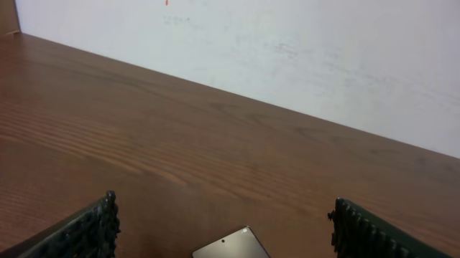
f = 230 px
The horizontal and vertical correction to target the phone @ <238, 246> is 0.3 inches to the right and 6.0 inches down.
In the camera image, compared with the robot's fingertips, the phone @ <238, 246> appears lower.
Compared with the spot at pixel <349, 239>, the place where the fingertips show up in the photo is higher.
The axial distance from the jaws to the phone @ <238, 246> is 3.9 inches.
